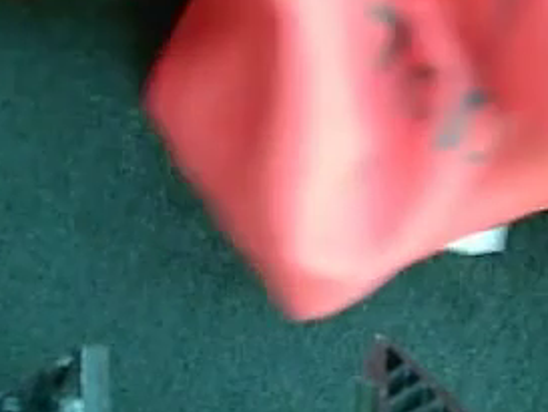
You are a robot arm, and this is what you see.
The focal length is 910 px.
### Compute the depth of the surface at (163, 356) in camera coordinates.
0.194 metres

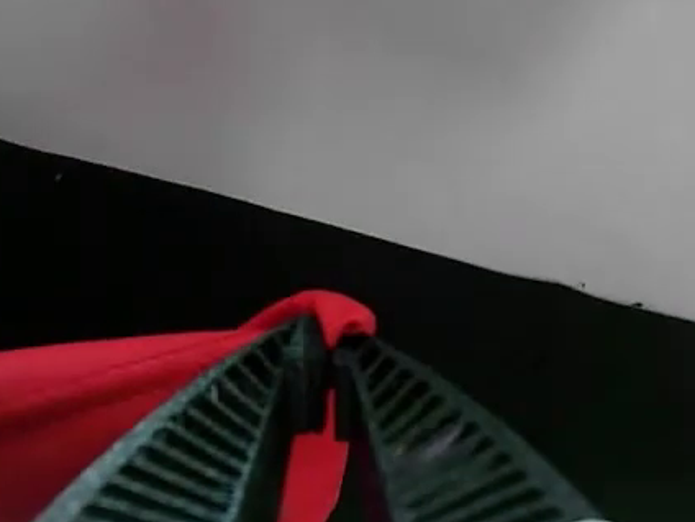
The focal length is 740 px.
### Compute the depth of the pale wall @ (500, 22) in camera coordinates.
0.331 metres

